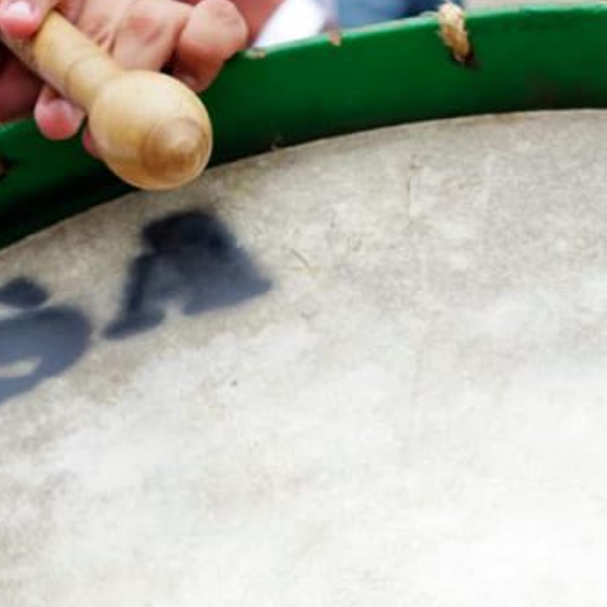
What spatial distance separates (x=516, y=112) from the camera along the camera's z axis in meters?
1.74

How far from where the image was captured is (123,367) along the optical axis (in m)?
1.66

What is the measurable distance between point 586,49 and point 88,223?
1.20 ft

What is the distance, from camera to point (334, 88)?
5.79 feet

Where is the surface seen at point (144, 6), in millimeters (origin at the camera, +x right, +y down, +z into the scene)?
(-111, -208, 1778)

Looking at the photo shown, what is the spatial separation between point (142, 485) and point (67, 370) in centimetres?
13

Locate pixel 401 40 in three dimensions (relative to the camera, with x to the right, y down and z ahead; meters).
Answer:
(0.07, -0.18, 1.74)

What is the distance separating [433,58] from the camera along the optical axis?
1740 millimetres

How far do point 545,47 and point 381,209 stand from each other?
16 cm

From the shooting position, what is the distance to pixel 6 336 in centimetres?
171

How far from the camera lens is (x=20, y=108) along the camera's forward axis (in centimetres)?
187

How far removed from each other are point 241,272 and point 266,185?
0.09 metres

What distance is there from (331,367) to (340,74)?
26 centimetres

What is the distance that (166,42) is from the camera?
5.71 ft

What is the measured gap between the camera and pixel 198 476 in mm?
1558

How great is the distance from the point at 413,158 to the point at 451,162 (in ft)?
0.10

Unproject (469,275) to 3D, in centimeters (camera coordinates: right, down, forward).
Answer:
(11, -2, 162)

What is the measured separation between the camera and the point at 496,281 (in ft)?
5.27
